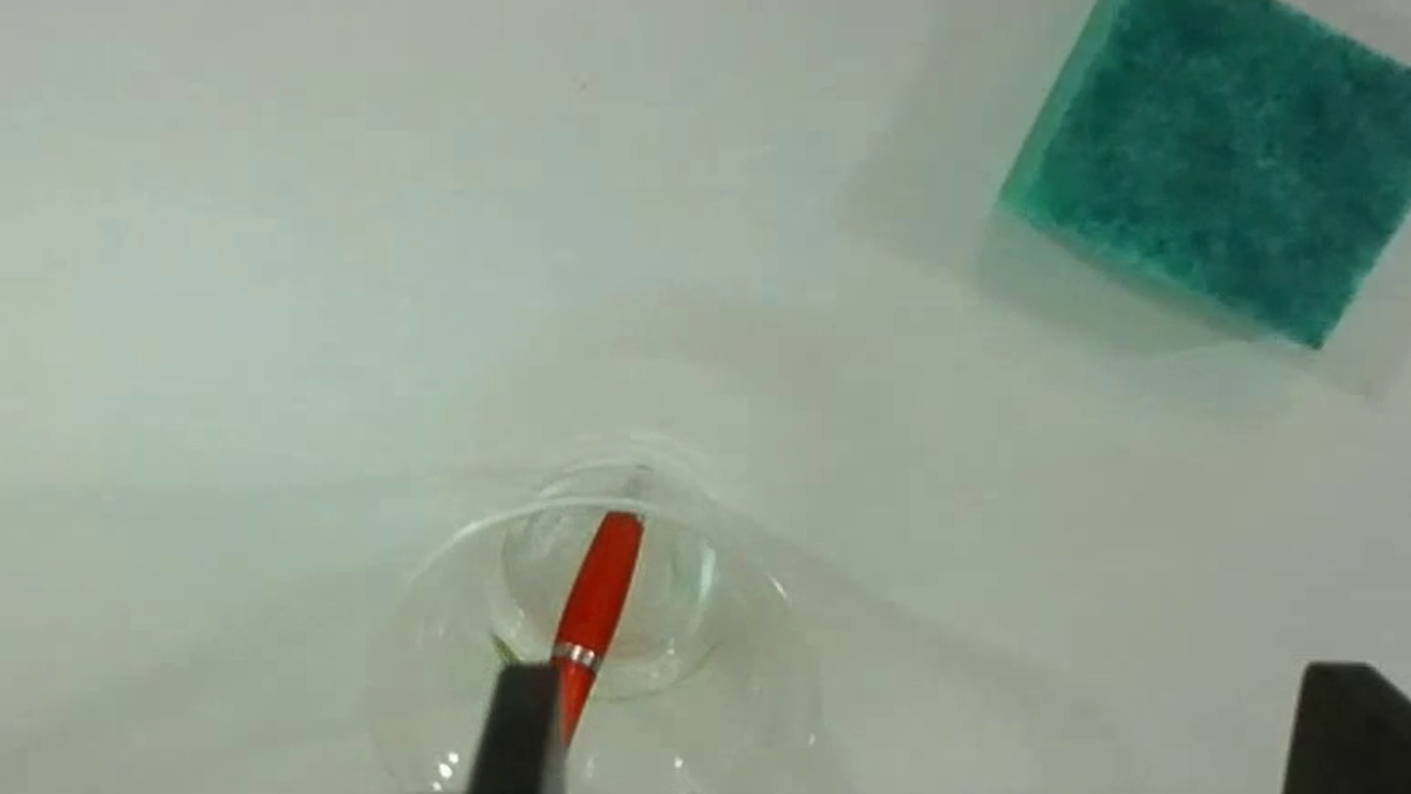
Moving the red pen @ (x=607, y=572) over to the green sponge @ (x=1235, y=146) requires a horizontal shift in the frame to the right.
Sliding the green sponge @ (x=1235, y=146) over to the red pen @ (x=607, y=572) would move it in the image in this vertical direction: down.
